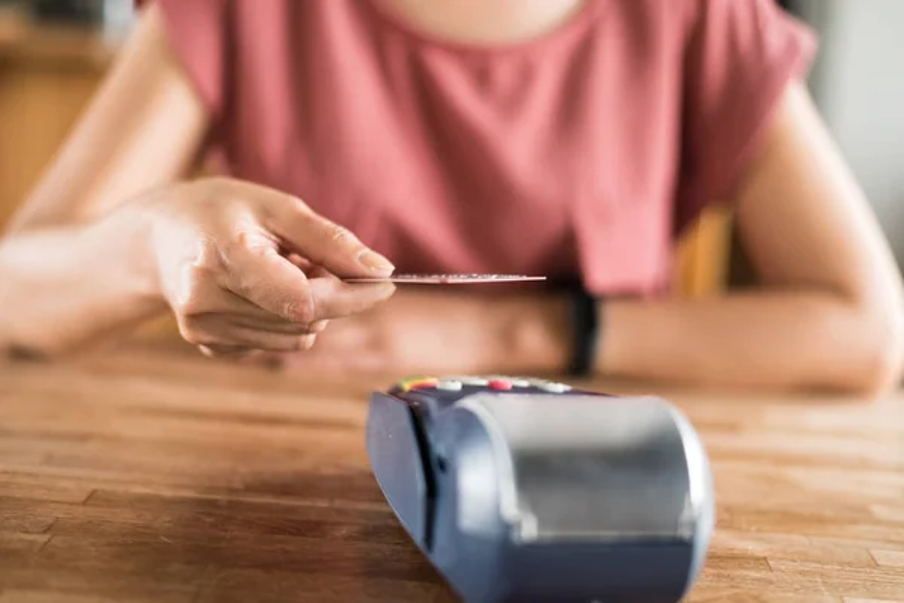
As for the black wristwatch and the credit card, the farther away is the black wristwatch.
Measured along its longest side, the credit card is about 0.077 metres.
